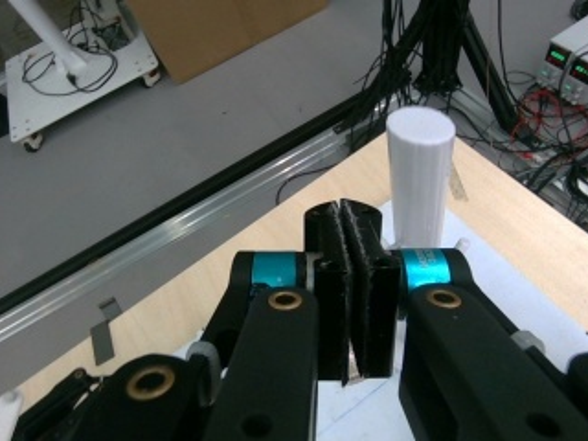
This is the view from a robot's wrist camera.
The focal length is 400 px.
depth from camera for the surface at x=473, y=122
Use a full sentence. The z-distance from the camera to the surface at x=473, y=122 is 1.24 m.
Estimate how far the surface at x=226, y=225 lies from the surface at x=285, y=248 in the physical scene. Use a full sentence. The surface at x=285, y=248 and the surface at x=226, y=225 are 0.85 m apart.
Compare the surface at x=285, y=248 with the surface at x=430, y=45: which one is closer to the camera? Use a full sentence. Comparing the surface at x=285, y=248 and the surface at x=430, y=45, the smaller distance from the camera belongs to the surface at x=285, y=248.
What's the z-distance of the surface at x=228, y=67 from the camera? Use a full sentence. Relative to the camera, the surface at x=228, y=67 sits at a depth of 1.65 m.
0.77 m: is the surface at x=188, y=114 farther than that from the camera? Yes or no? yes
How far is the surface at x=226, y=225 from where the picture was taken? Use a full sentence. The surface at x=226, y=225 appears at a camera distance of 1.26 m.
